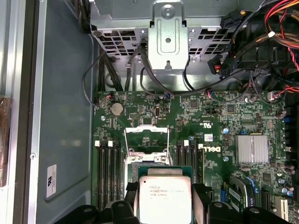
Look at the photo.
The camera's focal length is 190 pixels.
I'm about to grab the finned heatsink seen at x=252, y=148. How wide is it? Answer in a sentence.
The real-world width of the finned heatsink seen at x=252, y=148 is close to 0.05 m.
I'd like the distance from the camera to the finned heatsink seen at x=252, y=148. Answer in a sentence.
The estimated depth of the finned heatsink seen at x=252, y=148 from the camera is 0.28 m.
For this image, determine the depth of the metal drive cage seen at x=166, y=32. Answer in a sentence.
Looking through the camera, the metal drive cage seen at x=166, y=32 is about 0.22 m away.
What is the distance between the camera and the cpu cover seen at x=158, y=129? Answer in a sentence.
Along the camera's viewing axis, the cpu cover seen at x=158, y=129 is 0.29 m out.
